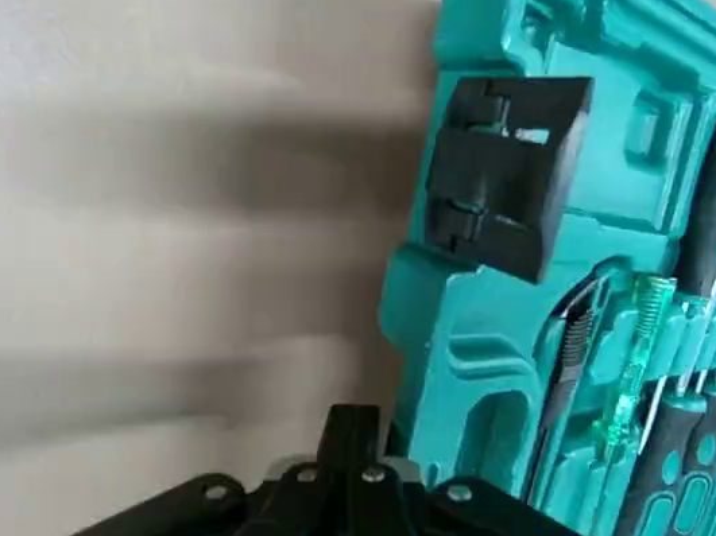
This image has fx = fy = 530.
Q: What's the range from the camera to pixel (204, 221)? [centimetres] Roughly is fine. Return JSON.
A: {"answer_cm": 17}
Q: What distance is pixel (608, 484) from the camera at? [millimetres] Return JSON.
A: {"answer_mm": 217}
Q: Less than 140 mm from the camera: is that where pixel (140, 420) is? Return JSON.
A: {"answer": false}
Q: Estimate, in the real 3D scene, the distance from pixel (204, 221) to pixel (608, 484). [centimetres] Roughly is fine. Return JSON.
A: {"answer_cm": 20}
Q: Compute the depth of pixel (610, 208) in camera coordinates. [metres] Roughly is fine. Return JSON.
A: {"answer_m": 0.18}
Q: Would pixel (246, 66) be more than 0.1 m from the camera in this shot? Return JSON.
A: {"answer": true}
